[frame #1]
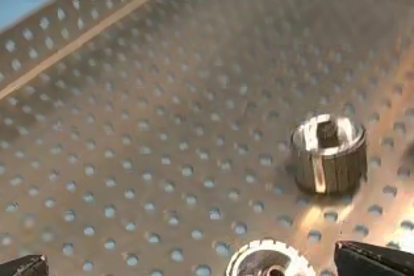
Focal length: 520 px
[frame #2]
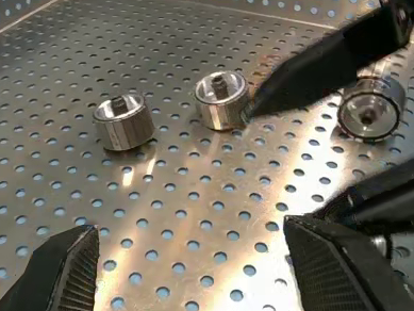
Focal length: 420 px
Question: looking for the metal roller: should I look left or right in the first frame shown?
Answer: right

